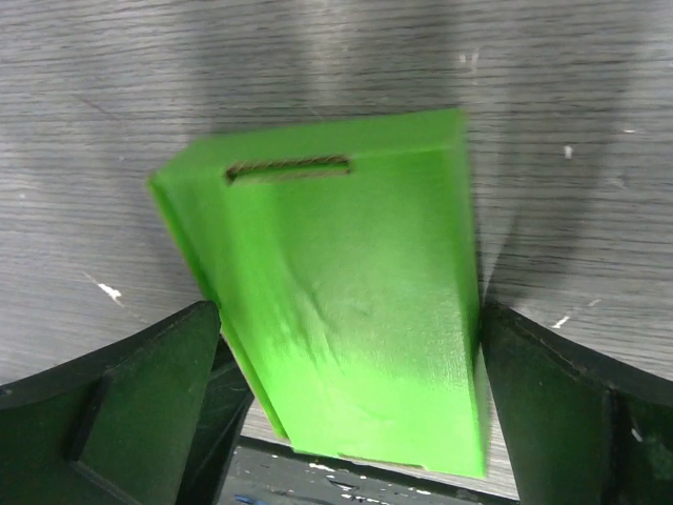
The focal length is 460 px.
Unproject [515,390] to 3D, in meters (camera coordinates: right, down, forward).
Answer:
(0.047, 0.036, 0.116)

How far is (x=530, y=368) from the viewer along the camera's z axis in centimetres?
10.7

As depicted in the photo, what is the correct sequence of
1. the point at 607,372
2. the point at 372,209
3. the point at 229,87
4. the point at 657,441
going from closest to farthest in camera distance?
the point at 657,441 < the point at 607,372 < the point at 372,209 < the point at 229,87

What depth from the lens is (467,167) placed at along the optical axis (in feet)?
0.381

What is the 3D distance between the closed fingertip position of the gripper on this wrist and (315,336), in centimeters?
1.4

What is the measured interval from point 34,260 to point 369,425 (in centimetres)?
17.5

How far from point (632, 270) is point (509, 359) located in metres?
0.043

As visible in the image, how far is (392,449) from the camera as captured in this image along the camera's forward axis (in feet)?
0.545

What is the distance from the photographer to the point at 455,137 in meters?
0.101

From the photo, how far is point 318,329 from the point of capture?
139mm

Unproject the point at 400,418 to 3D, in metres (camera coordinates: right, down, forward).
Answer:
(0.022, 0.056, 0.153)

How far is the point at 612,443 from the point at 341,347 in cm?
8.1

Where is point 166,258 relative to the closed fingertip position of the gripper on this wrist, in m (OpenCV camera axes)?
(-0.071, -0.018, 0.036)

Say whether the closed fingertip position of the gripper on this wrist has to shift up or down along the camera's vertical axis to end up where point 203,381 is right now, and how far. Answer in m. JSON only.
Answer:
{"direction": "down", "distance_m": 0.019}

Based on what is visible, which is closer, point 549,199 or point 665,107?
point 665,107

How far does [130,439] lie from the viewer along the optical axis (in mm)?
94

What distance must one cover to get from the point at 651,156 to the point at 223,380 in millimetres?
149

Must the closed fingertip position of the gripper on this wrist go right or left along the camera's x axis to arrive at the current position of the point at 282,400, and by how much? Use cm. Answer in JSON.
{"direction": "left", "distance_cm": 2.3}

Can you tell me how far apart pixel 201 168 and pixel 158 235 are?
0.226ft

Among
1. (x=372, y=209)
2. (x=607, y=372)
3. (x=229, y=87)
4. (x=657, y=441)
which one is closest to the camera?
(x=657, y=441)

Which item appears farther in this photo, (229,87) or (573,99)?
(229,87)

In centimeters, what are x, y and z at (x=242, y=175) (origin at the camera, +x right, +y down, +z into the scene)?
(-2.4, -2.0, 11.7)

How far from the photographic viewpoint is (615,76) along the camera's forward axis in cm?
9.7

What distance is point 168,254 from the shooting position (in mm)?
183

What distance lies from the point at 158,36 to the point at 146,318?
132 mm

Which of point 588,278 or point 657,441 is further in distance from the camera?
point 588,278

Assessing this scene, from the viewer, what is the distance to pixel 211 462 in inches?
6.72
